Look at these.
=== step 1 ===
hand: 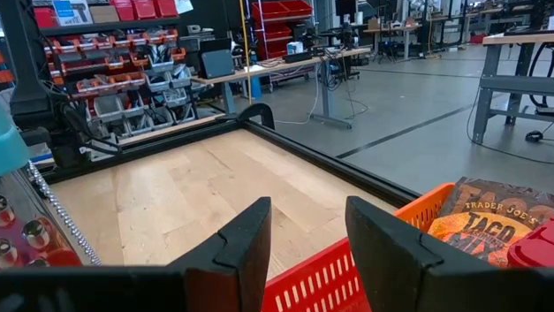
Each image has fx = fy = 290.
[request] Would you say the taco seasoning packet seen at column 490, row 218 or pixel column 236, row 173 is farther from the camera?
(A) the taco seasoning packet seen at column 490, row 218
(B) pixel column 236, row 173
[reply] B
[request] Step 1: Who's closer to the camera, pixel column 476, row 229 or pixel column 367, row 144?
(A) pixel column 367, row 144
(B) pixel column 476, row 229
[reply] B
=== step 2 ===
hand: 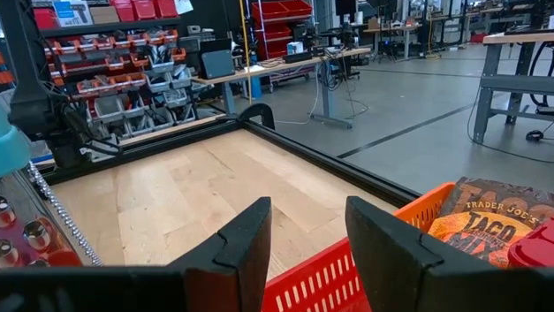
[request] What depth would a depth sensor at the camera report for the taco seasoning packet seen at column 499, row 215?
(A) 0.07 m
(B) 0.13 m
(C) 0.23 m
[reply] C
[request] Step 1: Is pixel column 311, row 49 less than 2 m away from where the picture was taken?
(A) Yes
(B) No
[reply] B
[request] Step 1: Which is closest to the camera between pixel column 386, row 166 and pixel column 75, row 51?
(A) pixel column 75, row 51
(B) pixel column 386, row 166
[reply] A
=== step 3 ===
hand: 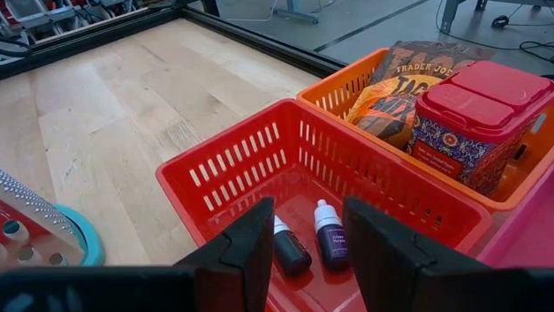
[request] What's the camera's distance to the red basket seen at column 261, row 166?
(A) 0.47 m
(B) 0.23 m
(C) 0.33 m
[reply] B
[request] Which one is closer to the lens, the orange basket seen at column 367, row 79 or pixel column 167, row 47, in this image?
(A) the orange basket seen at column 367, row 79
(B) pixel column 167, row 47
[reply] A
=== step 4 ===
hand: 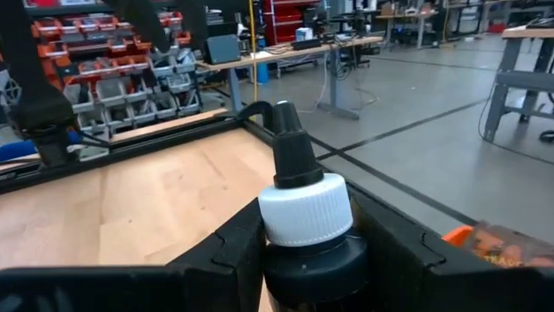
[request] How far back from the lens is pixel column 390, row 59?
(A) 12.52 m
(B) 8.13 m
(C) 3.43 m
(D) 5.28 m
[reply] D
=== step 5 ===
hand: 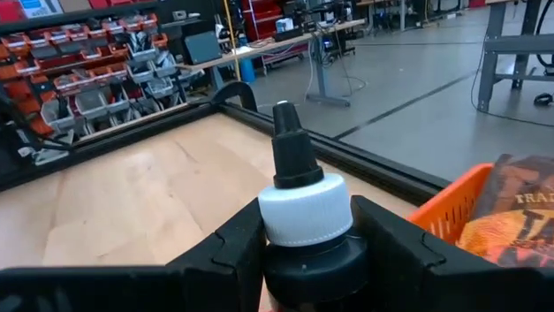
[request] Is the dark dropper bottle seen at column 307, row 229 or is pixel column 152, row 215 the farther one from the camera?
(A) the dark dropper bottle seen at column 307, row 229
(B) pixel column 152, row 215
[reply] B
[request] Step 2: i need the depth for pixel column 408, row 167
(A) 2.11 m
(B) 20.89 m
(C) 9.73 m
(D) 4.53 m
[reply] A
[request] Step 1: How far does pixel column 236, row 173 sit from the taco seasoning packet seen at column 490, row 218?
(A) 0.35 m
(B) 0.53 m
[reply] A
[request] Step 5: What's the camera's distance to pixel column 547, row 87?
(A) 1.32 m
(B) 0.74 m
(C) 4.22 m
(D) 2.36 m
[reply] D
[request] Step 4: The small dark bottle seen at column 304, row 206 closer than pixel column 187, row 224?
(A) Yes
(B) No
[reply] A
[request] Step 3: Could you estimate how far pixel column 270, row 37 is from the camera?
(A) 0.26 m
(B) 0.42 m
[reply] B
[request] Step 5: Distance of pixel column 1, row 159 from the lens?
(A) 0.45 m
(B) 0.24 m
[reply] A
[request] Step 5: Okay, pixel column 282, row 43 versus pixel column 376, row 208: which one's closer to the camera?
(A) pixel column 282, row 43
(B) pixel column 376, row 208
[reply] B
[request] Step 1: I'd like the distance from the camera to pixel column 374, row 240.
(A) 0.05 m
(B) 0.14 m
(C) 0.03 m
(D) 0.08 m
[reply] D
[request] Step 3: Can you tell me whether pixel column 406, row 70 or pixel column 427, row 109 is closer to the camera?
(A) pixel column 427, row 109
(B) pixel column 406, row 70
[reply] A
